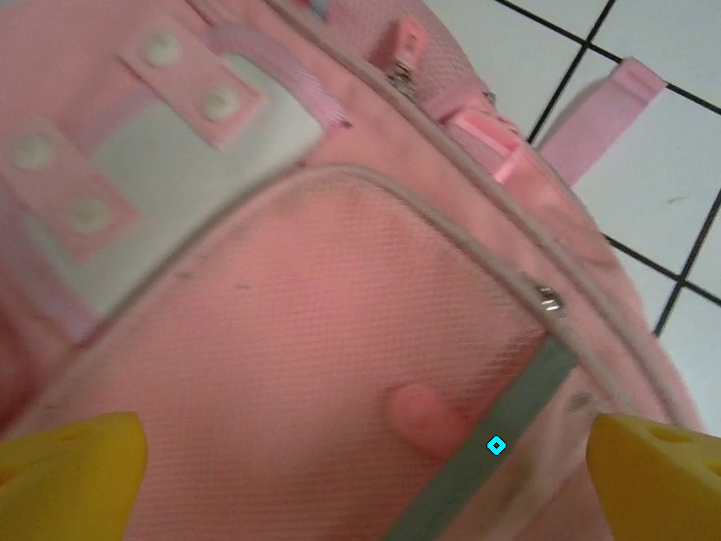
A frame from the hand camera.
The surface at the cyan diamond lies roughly 39 millimeters from the fingertips.
